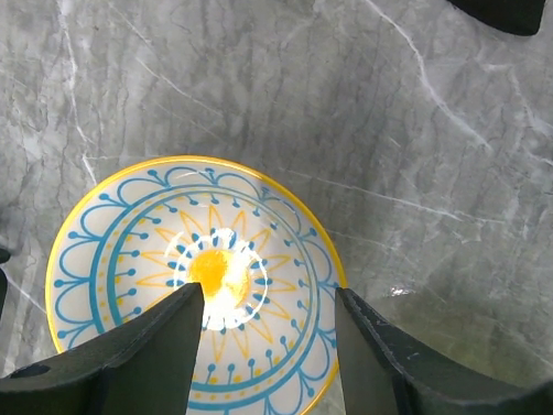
To be level with the patterned bowl near (x=210, y=253), the gripper must still advance 0.049 m.
With the gripper as reference, the patterned bowl near (x=210, y=253) sits to the left.
